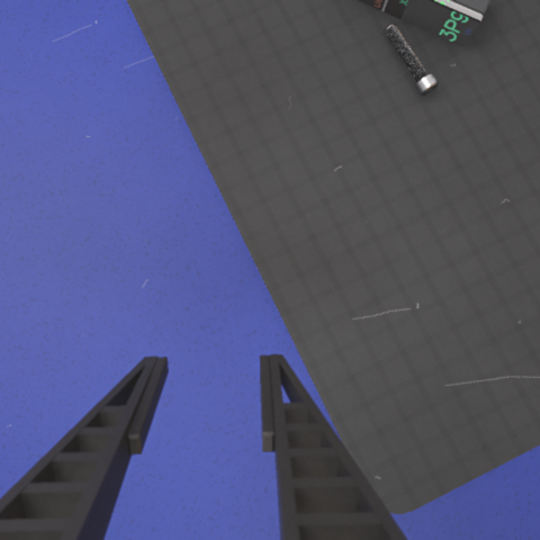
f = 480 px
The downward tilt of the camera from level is 82 degrees.
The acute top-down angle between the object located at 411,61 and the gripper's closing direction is 62 degrees.
